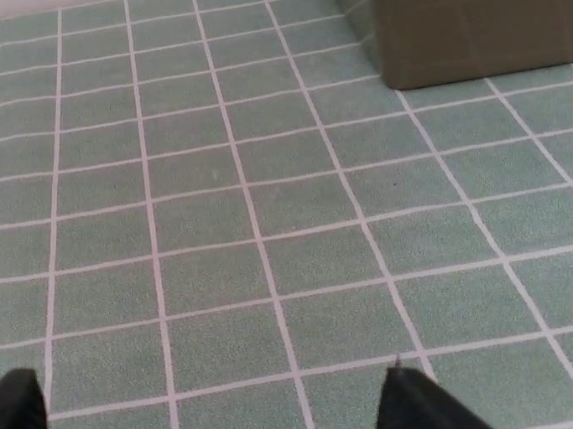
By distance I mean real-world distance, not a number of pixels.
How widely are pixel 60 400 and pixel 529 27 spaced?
0.955 feet

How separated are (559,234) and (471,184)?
0.05 meters

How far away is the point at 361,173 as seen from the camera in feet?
1.25

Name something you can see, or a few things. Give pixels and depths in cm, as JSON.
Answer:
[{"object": "box", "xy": [494, 14], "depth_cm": 38.9}]

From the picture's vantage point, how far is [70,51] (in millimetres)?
491

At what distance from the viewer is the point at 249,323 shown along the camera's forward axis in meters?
0.31

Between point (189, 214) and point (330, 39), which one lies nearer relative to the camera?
point (189, 214)

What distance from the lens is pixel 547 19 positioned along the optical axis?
1.319ft

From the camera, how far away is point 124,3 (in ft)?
1.76

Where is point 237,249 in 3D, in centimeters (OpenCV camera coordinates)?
(-2.2, 1.6, 34.2)

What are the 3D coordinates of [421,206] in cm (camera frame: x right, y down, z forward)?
(6.1, -0.4, 35.9)

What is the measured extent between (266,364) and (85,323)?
0.08 m

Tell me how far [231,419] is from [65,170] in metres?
0.18

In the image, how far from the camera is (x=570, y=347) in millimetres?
296

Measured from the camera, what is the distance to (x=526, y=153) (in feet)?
1.26

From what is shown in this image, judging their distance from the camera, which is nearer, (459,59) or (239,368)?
(239,368)

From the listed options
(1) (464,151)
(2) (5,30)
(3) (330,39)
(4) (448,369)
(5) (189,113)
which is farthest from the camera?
(2) (5,30)

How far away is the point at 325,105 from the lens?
0.43 meters
